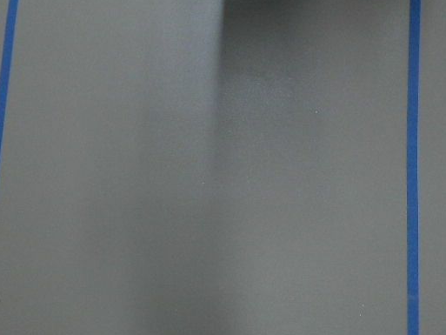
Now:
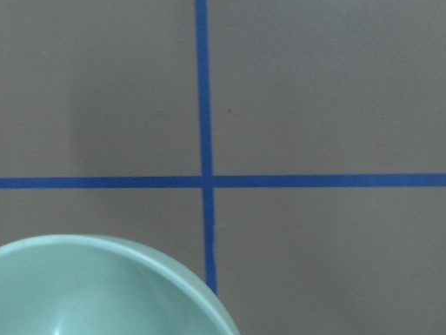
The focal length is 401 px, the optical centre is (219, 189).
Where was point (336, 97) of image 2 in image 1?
[76, 292]
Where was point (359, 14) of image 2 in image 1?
[98, 227]
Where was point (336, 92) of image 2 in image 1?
[77, 288]
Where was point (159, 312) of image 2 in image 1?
out of view
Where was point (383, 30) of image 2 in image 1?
[116, 242]
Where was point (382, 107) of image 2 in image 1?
[112, 304]
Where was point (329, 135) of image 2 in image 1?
[69, 324]
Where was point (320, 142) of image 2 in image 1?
[61, 329]
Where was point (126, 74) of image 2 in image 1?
out of view
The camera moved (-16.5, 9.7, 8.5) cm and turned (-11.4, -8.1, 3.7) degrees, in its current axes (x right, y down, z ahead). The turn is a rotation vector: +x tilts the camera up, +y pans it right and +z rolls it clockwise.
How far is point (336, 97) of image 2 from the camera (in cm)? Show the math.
Same point in image 1: (76, 292)
Lens distortion: small
Without the rotation = (76, 292) rotated by (11.4, 8.1, -3.7) degrees = (145, 214)
Shift in x = 145 − 336 = -191 px
Pixels from centre = 145 − 219 = -74 px
Depth = (focal length × move right − pixels from centre × move ahead) ÷ shift = (401 × (-16.5) − (-74) × 8.5) ÷ (-191) = (-6616.5 − (-629)) ÷ (-191) = -5987.5 ÷ (-191) = 31.3 cm
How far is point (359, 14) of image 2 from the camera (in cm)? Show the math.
Same point in image 1: (98, 227)
Lens distortion: small
Without the rotation = (98, 227) rotated by (11.4, 8.1, -3.7) degrees = (158, 153)
Shift in x = 158 − 359 = -201 px
Pixels from centre = 158 − 219 = -61 px
Depth = (focal length × move right − pixels from centre × move ahead) ÷ shift = (401 × (-16.5) − (-61) × 8.5) ÷ (-201) = (-6616.5 − (-518.5)) ÷ (-201) = -6098 ÷ (-201) = 30.3 cm
